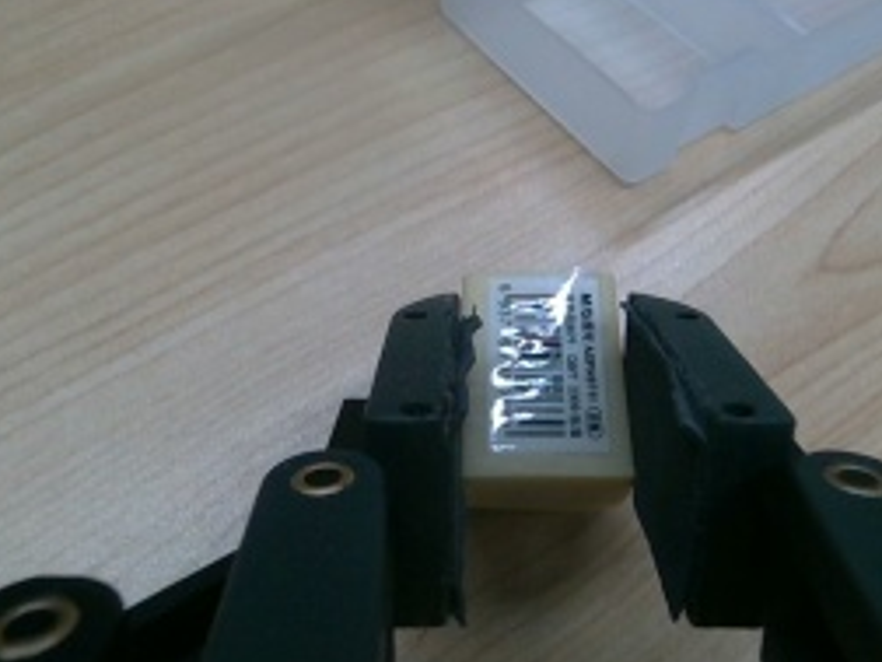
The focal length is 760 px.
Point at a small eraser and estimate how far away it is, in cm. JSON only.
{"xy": [544, 387], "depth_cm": 9.2}
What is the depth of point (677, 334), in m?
0.089
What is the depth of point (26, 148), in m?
0.155
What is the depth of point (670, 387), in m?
0.081
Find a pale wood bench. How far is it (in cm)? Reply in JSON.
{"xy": [43, 159], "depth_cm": 15.4}
